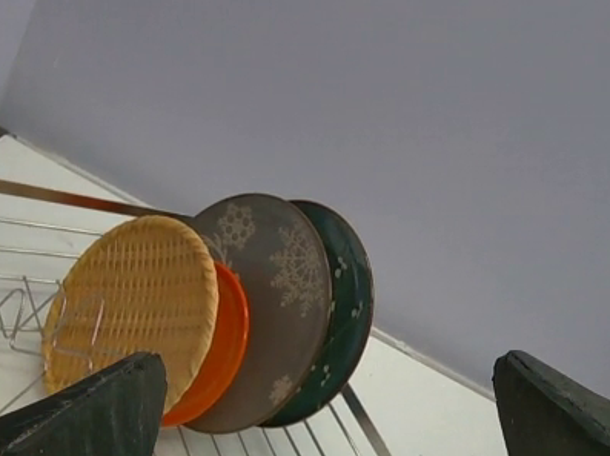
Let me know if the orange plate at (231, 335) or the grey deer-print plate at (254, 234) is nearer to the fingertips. orange plate
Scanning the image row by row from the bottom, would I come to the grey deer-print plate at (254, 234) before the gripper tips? no
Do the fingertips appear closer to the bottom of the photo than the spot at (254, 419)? no
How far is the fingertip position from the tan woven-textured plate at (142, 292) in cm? 36.1
